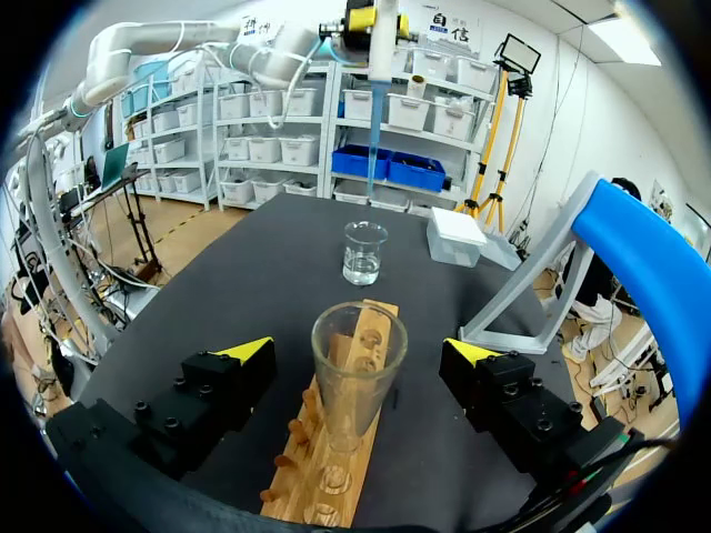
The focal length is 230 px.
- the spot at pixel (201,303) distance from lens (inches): 11
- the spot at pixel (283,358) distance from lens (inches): 10
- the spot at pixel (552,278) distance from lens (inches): 74
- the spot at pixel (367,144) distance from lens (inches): 81
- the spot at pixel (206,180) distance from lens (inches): 87
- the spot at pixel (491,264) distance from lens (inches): 18
